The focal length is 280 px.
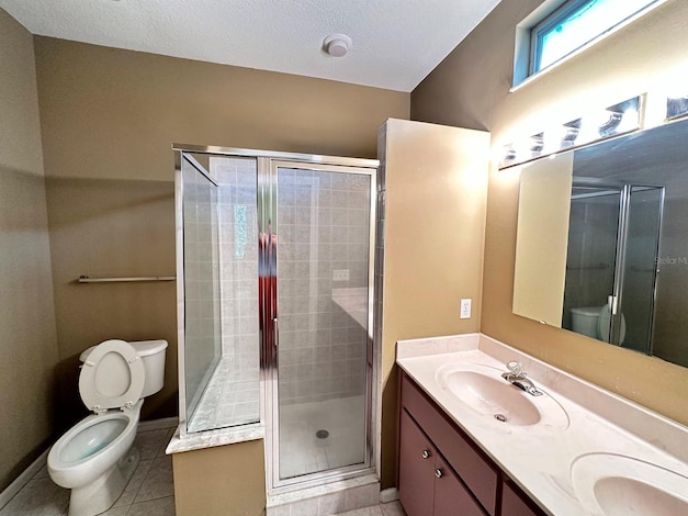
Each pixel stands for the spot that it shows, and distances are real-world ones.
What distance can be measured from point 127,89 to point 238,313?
1.79 m

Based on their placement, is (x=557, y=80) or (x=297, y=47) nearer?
(x=557, y=80)

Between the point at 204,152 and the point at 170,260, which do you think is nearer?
the point at 204,152

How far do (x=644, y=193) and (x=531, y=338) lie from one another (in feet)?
2.44

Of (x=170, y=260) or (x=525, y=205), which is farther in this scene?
(x=170, y=260)

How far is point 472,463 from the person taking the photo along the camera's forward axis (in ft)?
3.15

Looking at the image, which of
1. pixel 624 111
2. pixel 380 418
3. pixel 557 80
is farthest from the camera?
pixel 380 418

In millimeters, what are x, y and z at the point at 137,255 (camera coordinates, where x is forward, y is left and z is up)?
(2056, 1539, 18)

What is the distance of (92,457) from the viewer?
1483 mm

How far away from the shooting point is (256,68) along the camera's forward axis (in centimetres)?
211

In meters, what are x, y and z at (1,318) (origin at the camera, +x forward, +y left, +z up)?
(1.61, 2.00, -0.36)

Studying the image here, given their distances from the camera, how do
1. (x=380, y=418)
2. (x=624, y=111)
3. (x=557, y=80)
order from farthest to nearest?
(x=380, y=418) → (x=557, y=80) → (x=624, y=111)

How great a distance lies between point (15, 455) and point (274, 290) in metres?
1.89

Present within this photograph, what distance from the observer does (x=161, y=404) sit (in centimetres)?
219

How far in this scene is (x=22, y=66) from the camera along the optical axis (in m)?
1.75

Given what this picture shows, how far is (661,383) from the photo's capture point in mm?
892

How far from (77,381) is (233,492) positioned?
1523 millimetres

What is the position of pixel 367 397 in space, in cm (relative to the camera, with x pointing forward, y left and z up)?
(176, -15, -90)

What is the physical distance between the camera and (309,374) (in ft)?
6.58

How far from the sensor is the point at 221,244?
83.9 inches

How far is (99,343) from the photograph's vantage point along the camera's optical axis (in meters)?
2.04

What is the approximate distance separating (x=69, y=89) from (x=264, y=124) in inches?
50.5

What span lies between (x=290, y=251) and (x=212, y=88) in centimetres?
138
